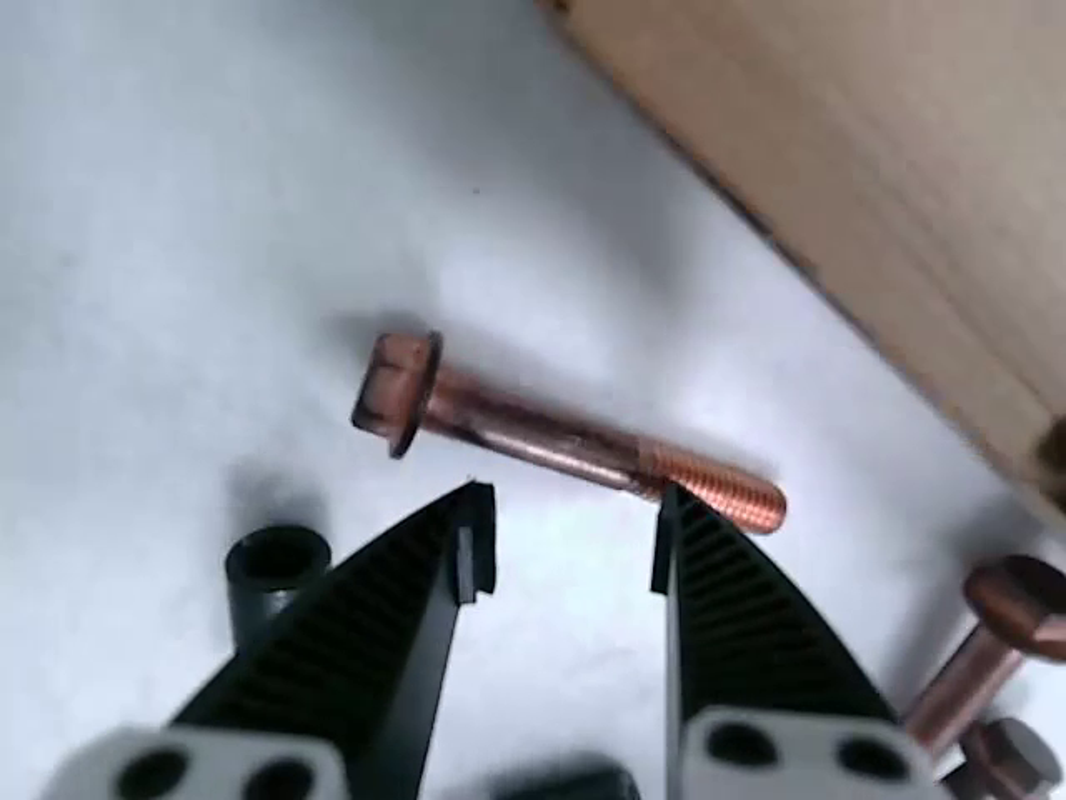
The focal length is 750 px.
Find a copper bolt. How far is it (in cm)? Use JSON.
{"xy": [567, 437], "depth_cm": 12.5}
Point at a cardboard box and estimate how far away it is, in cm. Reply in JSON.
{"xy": [866, 200], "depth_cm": 11.0}
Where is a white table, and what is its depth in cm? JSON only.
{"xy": [185, 185], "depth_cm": 11.4}
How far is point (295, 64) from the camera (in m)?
0.11
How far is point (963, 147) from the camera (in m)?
0.11
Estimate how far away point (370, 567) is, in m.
0.11
